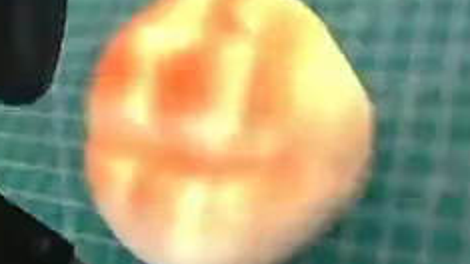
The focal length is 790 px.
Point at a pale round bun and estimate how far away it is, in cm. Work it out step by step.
Pixel: (233, 121)
Edges: (106, 223), (332, 39)
Size in the image = sqrt((332 - 106)**2 + (223 - 39)**2) = 291 px
Real size ~ 7.3 cm
Distance = focal length * real size / size in the image = 790 * 7.3 / 291 = 19.8 cm
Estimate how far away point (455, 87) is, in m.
0.211
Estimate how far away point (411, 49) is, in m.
0.223
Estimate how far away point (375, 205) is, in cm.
20.3
